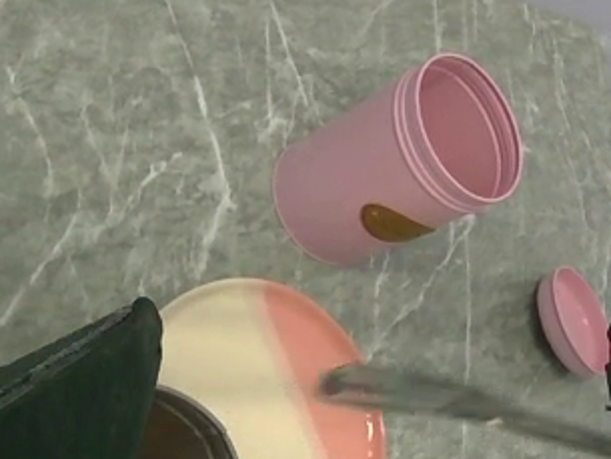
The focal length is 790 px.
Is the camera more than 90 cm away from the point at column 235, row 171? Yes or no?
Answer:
No
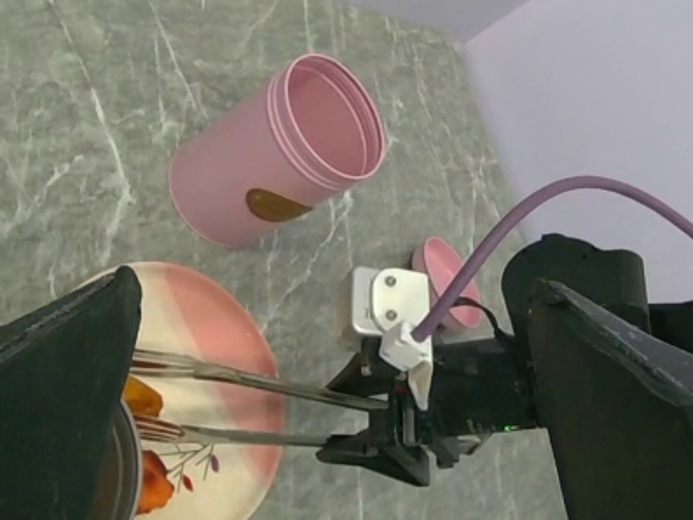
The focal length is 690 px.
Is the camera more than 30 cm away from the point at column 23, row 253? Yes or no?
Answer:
Yes
